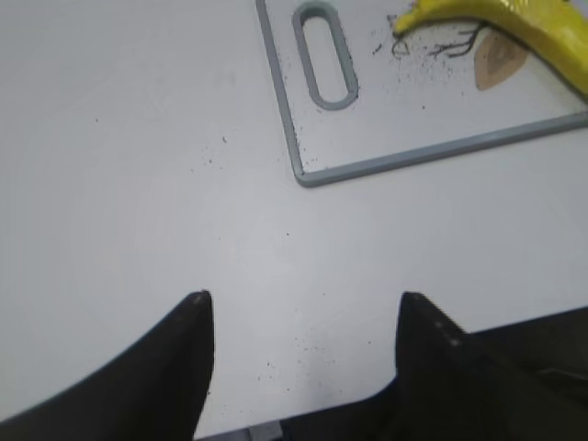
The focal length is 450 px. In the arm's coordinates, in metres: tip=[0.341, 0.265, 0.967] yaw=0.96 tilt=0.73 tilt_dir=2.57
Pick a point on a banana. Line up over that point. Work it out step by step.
Banana: pixel (501, 20)
Spot straight below the gripper: (308, 362)
Gap right in the image ≈ 0.155 m
Gap up in the image ≈ 0.263 m
Image right, in the arm's axes = (cos(yaw), sin(yaw)) = (cos(0.96), sin(0.96)) = (0.574, 0.819)
Image up, in the arm's axes = (-sin(yaw), cos(yaw)) = (-0.819, 0.574)
Move = gap right × image right + gap up × image up = 0.155 × (0.574, 0.819) + 0.263 × (-0.819, 0.574) = (-0.126, 0.278) m
Goal = tip + move = (0.341, 0.265) + (-0.126, 0.278) = (0.215, 0.543) m
Length of the move = √((-0.126)² + 0.278²) = 0.305 m
Already lined up (within 0.02 m)? 0.305 ≥ 0.02, so no
